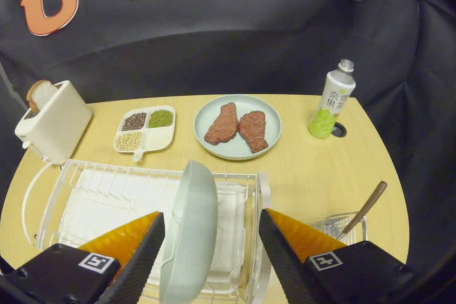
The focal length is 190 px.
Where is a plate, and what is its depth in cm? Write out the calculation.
Location: (232, 150)
Opposite edges: (194, 127), (281, 127)
Span in the image = 281 - 194 = 87 px
Physical span: about 20.4 cm
Depth = focal length * physical span / span in the image = 190 * 20.4 / 87 = 44.6 cm
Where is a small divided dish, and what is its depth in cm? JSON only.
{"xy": [144, 138], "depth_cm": 45.2}
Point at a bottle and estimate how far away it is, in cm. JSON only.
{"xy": [339, 81], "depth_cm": 28.6}
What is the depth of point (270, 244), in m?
0.107
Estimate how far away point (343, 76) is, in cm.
27.7
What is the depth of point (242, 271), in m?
0.236
